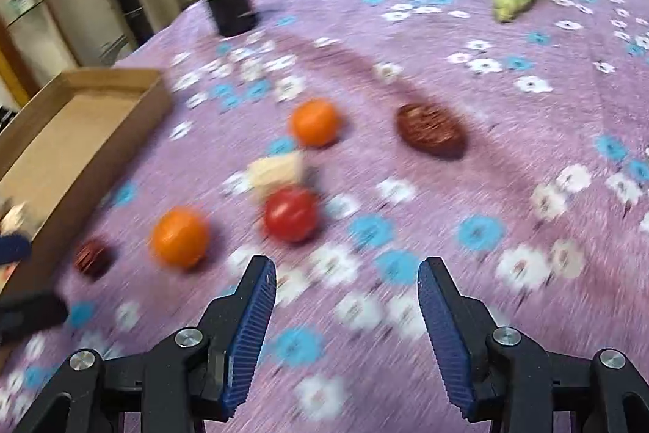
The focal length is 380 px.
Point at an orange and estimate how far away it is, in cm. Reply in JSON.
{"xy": [315, 121], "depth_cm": 23.5}
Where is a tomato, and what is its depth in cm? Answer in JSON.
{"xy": [292, 206], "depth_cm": 18.7}
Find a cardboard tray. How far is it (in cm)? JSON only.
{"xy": [78, 135], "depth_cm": 31.6}
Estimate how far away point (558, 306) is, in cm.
14.1
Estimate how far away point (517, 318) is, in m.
0.147
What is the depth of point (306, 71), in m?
0.308
